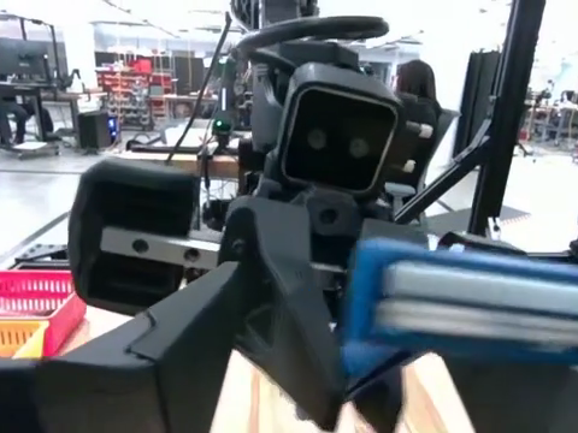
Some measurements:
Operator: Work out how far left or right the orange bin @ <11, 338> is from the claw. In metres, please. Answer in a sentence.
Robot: Centering the tool tip on the orange bin @ <11, 338> calls for a sideways translation of 0.309 m to the left.
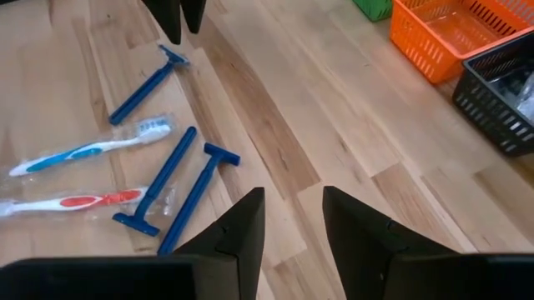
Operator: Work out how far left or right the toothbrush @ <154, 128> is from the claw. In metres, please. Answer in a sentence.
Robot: Centering the tool tip on the toothbrush @ <154, 128> calls for a sideways translation of 0.136 m to the left.
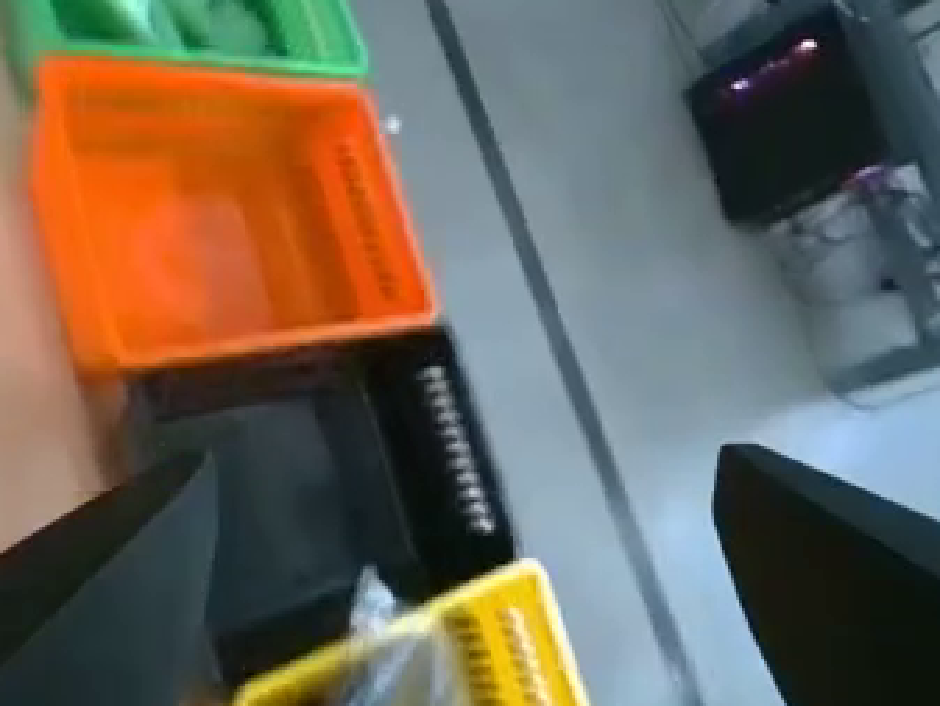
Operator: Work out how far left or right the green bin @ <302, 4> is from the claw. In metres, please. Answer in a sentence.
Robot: Centering the tool tip on the green bin @ <302, 4> calls for a sideways translation of 0.056 m to the left.
